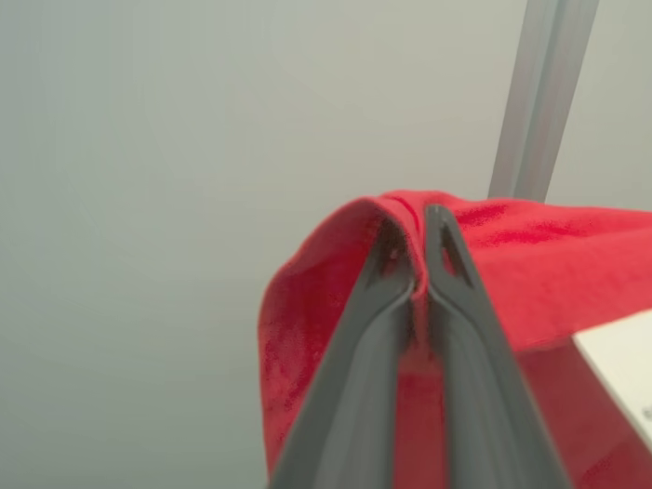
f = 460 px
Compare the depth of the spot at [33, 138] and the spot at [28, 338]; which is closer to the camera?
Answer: The spot at [33, 138].
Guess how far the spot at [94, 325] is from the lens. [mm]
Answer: 414 mm.
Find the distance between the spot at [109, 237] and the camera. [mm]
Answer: 373 mm.
